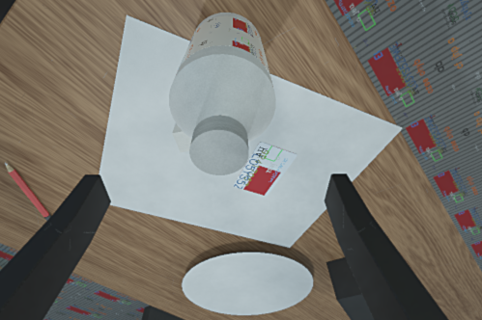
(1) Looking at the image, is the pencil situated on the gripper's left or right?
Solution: left
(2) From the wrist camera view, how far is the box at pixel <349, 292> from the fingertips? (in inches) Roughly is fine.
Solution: 18
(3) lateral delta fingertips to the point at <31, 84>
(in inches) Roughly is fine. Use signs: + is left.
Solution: 8
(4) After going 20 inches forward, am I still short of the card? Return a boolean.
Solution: False
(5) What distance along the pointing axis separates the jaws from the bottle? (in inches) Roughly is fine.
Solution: 2
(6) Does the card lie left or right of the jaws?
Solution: right
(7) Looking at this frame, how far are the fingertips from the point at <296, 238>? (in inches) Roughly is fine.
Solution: 15
